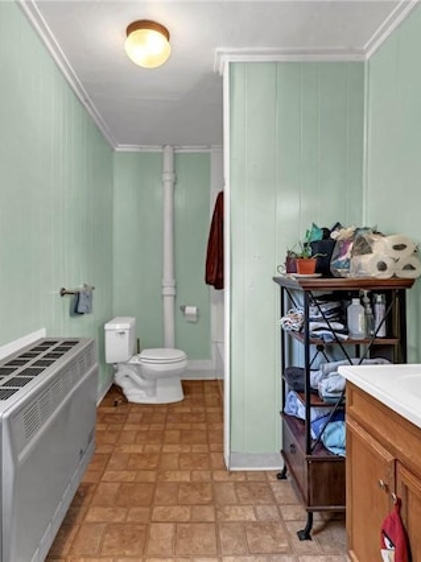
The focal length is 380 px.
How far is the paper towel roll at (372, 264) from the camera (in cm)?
174.2
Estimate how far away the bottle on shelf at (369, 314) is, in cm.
182.6
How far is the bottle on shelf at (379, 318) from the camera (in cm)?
180.7
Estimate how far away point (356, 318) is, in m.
1.802
